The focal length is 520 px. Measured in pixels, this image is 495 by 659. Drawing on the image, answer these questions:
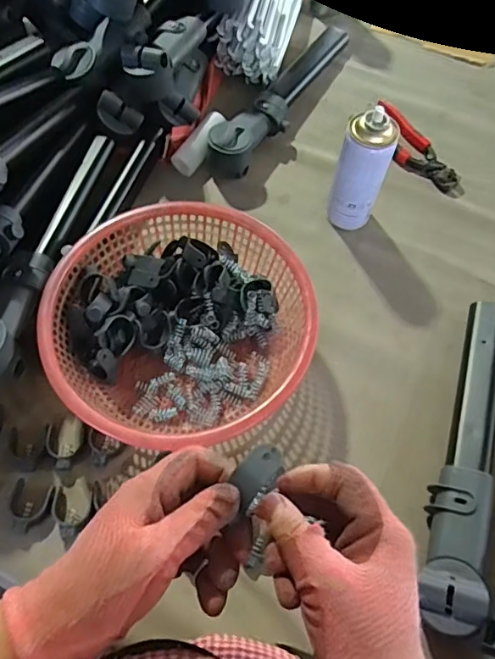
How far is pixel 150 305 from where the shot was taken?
63.4 cm

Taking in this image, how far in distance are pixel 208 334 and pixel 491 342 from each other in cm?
35.3

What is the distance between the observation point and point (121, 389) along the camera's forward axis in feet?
2.07

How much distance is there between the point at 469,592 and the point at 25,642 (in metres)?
0.40

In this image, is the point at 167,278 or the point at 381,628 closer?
the point at 381,628

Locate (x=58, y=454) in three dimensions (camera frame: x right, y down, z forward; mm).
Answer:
(-210, 139, 577)

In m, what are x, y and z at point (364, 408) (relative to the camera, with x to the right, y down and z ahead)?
(0.143, 0.097, 0.634)

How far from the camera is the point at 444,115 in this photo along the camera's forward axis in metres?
0.88

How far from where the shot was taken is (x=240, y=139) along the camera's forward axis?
760mm

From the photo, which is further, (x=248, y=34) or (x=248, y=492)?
(x=248, y=34)

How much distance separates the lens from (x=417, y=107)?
34.74 inches

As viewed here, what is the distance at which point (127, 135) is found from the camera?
0.76m

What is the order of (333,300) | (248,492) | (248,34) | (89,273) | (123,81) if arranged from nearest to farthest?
(248,492) < (89,273) < (333,300) < (123,81) < (248,34)

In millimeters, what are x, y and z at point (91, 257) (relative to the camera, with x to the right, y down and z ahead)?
(-187, -86, 624)

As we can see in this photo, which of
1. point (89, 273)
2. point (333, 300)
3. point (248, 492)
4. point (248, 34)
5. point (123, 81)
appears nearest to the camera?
point (248, 492)

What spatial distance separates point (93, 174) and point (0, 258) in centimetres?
19.9

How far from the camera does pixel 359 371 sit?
659 millimetres

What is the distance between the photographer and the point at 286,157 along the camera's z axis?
32.25 inches

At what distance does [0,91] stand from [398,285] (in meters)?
0.58

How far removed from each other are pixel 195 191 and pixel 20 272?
1.052 feet

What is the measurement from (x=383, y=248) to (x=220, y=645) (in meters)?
0.56

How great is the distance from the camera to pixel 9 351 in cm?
54.0

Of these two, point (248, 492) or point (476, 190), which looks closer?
point (248, 492)
